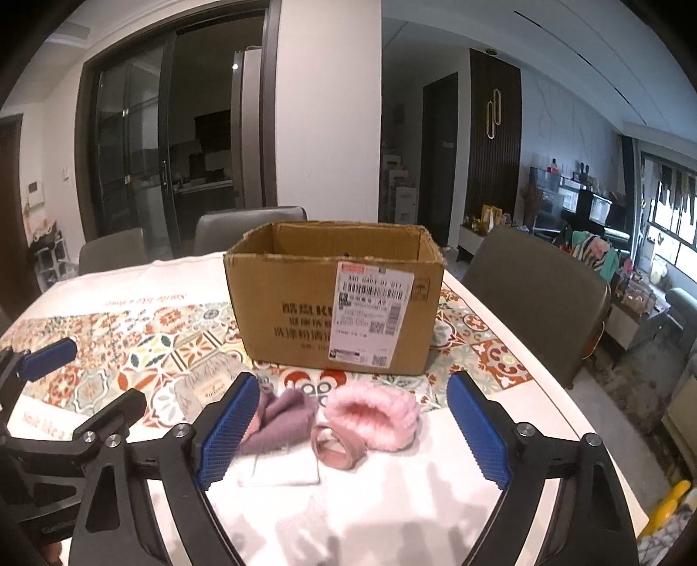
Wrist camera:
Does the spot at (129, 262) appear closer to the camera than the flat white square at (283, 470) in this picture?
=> no
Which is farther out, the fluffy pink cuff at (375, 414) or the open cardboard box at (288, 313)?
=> open cardboard box
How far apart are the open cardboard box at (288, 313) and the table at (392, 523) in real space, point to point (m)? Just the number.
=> 0.236
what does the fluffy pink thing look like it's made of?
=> It looks like soft, plush fabric.
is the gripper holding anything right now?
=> No, the jaws are open and not holding anything.
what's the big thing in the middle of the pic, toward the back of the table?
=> open cardboard box
